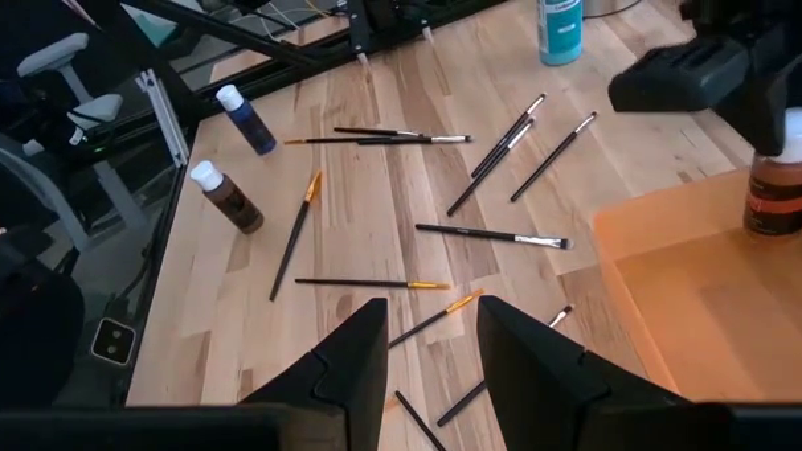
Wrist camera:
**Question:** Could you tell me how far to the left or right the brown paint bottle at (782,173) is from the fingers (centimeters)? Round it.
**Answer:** right: 23 cm

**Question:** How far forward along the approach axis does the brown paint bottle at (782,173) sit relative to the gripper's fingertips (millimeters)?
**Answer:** 175 mm

